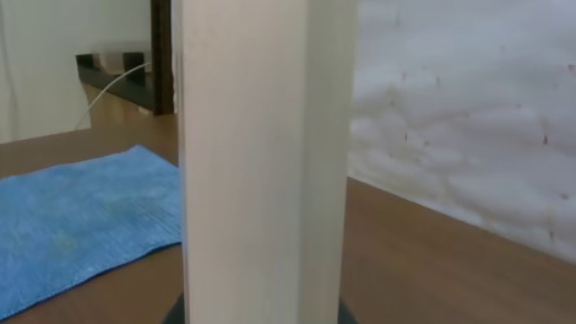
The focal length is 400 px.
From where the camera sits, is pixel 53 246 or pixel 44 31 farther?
pixel 44 31

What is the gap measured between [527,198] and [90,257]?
1.453 feet

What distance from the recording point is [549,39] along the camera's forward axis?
0.39 meters

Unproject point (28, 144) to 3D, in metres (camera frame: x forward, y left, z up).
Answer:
(0.674, 0.460, 0.032)

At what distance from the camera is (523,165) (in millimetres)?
426

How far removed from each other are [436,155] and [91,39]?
1.43 meters

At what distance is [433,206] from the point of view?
19.90 inches

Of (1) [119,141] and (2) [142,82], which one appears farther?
(2) [142,82]

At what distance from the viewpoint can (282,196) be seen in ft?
0.17

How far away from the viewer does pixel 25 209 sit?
1.482ft

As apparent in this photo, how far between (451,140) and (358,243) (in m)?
0.17

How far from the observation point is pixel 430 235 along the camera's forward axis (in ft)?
1.46

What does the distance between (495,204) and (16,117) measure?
1.52 metres

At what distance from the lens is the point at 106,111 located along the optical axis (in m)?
1.38

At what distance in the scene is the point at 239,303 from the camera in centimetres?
5.5

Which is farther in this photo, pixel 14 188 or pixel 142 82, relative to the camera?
pixel 142 82

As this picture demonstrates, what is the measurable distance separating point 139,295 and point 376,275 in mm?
215

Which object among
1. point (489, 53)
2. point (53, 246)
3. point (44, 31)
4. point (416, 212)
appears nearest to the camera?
point (53, 246)

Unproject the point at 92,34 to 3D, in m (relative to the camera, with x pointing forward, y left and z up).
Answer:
(1.482, 0.748, 0.486)

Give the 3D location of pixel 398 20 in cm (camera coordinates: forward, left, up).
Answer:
(49.8, -13.2, 17.1)

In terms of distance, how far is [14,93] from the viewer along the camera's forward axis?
1348 mm

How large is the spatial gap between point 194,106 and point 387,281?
35.2 centimetres

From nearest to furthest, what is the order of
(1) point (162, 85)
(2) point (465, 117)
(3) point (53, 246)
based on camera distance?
(3) point (53, 246), (2) point (465, 117), (1) point (162, 85)
